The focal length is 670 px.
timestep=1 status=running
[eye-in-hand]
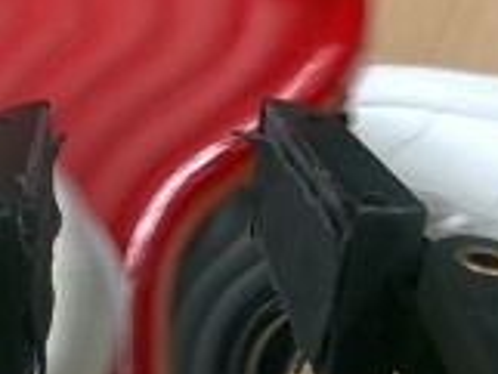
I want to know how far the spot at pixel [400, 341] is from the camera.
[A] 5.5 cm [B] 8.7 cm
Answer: B
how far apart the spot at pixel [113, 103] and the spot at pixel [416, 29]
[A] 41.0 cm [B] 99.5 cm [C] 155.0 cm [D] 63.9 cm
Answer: A
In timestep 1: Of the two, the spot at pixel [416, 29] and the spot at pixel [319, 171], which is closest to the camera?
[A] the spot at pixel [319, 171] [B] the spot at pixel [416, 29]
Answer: A
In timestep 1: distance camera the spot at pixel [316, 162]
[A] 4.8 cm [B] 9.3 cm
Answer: B
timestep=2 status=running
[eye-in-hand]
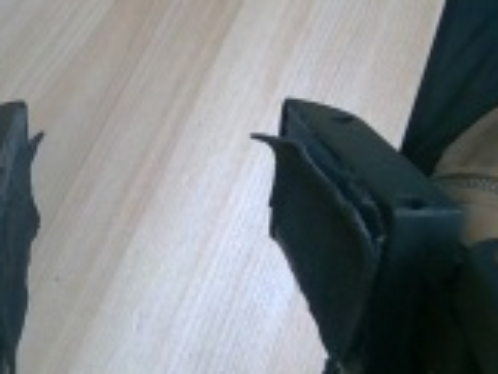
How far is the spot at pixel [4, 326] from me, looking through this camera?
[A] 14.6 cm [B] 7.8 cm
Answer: B
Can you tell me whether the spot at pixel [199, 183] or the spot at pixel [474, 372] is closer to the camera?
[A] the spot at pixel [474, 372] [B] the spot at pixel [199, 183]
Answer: A
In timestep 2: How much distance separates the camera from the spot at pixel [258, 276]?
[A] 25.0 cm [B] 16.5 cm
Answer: A
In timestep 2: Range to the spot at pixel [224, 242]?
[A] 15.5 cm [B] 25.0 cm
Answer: B
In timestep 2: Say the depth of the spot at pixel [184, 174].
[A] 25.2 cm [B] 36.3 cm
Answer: A
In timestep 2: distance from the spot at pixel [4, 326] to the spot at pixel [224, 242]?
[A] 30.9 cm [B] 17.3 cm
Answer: B
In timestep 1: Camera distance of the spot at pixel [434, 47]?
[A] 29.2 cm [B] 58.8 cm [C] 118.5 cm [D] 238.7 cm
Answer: B
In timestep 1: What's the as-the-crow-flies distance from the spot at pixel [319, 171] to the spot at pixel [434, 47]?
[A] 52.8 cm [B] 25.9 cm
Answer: A
